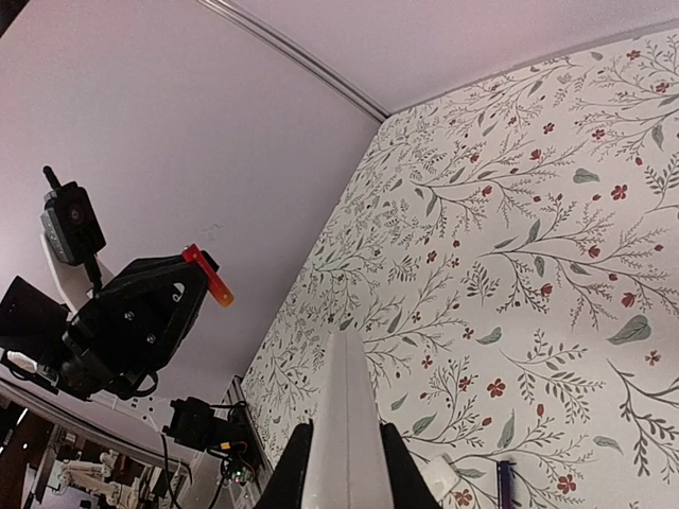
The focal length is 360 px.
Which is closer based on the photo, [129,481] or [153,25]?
[153,25]

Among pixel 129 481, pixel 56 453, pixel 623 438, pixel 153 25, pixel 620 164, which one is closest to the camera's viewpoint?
pixel 623 438

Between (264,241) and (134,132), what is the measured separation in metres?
0.380

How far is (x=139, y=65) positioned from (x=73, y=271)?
2.147 feet

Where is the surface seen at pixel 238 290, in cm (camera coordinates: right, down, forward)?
(-22.7, 8.2, 77.7)

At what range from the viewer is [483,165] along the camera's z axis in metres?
0.429

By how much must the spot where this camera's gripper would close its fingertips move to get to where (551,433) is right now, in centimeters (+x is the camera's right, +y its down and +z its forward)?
(15.0, 7.7, 11.5)

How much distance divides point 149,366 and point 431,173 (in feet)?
1.502

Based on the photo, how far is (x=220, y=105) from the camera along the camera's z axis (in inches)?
28.48

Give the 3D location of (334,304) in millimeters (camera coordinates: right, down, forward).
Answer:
(-10, 84, 582)

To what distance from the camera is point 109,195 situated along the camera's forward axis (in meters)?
0.646

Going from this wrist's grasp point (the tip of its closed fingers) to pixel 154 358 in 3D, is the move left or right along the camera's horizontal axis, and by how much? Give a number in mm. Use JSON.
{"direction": "left", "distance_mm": 125}

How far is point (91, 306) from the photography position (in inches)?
7.63

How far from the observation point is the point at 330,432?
0.075m

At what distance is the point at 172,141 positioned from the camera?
27.15 inches

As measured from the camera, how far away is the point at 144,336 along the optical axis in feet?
0.689

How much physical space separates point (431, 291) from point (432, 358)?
8.5 cm

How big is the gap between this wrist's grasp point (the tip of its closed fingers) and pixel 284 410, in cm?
49.6

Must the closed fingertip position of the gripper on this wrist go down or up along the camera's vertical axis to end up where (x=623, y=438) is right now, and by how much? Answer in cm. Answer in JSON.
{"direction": "down", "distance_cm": 6.7}

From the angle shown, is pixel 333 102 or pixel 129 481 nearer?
pixel 333 102

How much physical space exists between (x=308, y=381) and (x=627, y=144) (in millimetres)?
514

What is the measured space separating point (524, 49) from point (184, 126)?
668mm

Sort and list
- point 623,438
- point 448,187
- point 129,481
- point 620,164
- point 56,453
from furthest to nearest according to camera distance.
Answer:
point 129,481, point 56,453, point 448,187, point 620,164, point 623,438

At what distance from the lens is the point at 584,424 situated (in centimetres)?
19.1

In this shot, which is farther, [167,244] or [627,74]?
[167,244]

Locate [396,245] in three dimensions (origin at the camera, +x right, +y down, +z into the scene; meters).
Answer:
(0.079, -0.011, 0.512)

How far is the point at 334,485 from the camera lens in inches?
2.28
